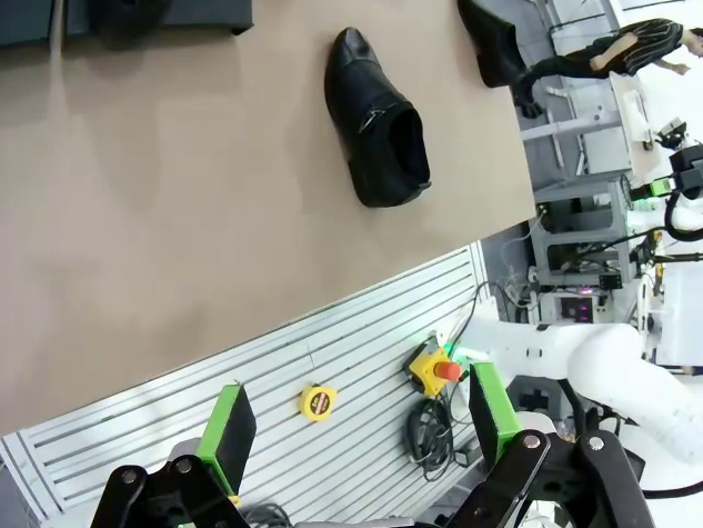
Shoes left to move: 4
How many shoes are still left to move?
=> 4 shoes
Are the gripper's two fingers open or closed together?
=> They are open, with a wide gap between them.
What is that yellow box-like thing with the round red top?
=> It looks like an emergency stop button.
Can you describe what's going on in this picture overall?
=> It looks like a robotics lab or workshop, seen past the black and green fingers of a gripper. Black shoes sit on a brown surface beside a white slatted tabletop that holds cables and a few small yellow items. A white robot arm, more equipment and a person in dark clothes are visible off to the right.
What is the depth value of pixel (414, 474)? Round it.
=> 0.8 meters
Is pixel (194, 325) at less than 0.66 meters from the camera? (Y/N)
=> Y
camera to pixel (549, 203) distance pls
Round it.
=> 2.6 meters
